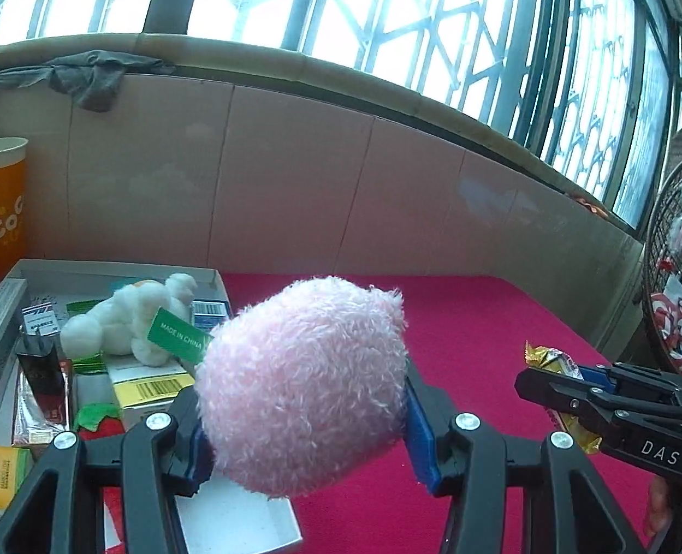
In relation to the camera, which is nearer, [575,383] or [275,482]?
[275,482]

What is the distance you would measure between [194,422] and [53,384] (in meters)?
0.19

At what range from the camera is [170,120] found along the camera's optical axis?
322 mm

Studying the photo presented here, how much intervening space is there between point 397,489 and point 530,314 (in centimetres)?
50.3

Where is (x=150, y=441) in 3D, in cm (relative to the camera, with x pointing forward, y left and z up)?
(6.5, 4.5, -4.1)

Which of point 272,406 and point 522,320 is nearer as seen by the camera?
point 272,406

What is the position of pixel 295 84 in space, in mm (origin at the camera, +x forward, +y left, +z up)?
(394, 57, 257)

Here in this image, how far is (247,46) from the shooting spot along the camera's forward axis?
340mm

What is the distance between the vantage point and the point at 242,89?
13.44 inches

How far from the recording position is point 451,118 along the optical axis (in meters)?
0.54

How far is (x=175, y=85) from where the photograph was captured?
303 mm

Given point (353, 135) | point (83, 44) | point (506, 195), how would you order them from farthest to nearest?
point (506, 195) → point (353, 135) → point (83, 44)

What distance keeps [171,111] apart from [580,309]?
1.61 metres

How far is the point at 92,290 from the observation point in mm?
302

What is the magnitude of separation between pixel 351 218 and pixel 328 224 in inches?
1.45

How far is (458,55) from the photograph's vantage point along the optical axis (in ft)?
2.25

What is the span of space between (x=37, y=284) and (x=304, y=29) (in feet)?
1.86

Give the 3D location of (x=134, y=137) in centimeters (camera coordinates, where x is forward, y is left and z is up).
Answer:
(31.1, 23.7, 16.2)

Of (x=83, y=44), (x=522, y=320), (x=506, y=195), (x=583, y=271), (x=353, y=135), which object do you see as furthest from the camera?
(x=583, y=271)

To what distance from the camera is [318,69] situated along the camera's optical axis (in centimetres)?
39.2

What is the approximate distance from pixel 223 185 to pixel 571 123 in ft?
4.22

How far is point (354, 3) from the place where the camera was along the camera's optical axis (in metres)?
0.53

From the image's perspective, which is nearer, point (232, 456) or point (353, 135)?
point (232, 456)
